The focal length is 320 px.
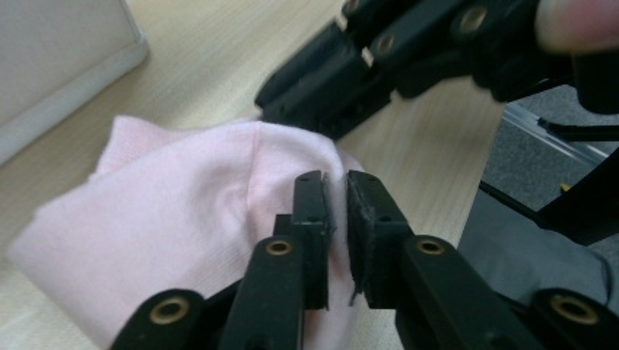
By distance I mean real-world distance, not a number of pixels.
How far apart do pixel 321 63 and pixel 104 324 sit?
97mm

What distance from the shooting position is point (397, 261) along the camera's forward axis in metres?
0.07

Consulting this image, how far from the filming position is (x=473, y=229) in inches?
7.38

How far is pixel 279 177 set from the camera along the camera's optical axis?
0.309 ft

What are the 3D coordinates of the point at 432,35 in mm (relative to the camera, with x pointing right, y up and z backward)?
(32, 36, -81)

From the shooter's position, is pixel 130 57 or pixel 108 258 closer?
pixel 108 258

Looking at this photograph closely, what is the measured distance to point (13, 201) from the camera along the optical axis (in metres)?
0.11

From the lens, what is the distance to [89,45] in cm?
11.3

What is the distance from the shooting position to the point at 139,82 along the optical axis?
0.14 meters

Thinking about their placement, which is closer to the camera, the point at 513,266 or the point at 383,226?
the point at 383,226

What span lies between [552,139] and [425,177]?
1237mm

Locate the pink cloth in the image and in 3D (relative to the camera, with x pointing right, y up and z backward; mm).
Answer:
[181, 212], at (-33, -9, -81)

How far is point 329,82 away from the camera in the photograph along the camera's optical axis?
3.68 inches

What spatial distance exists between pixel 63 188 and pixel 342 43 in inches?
4.37

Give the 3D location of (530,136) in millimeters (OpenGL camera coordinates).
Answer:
(755, 133, -1073)

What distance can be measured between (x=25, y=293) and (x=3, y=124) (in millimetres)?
55

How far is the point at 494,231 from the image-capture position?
0.624 feet

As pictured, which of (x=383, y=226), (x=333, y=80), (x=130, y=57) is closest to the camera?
(x=383, y=226)
